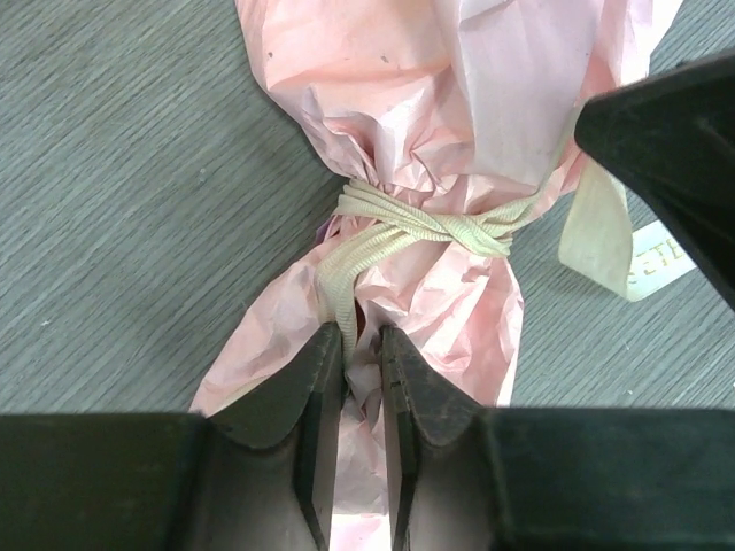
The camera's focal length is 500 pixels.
depth of point (589, 238)
Tell me briefly.
Answer:
Point (589, 238) has a depth from the camera of 17.8 cm.
From the camera's point of view, which is nearer: point (299, 524) or point (66, 78)? Tell me briefly.
Answer:
Point (299, 524) and point (66, 78) differ in depth, and the closer of them is point (299, 524).
distance point (656, 208) and point (640, 327)
Tell me briefly.
Answer:
The actual distance between point (656, 208) and point (640, 327) is close to 11.2 cm.
